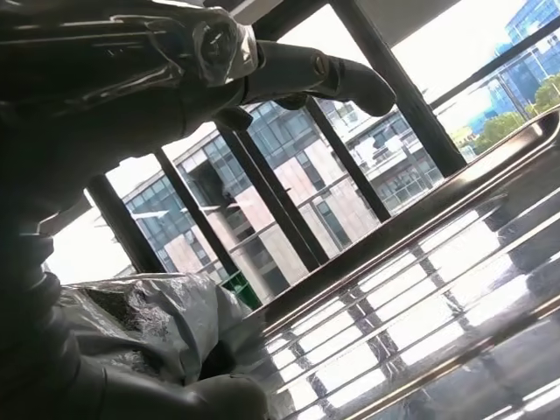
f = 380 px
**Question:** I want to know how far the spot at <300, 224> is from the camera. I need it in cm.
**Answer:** The camera is 216.0 centimetres from the spot at <300, 224>.

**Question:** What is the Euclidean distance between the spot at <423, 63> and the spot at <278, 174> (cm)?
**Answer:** Approximately 97.9 centimetres.

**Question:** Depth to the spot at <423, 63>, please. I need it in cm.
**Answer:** Maybe 196.7 centimetres.

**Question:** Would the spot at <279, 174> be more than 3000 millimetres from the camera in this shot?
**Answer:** no

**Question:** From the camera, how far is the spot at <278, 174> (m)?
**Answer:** It's about 2.164 metres away.

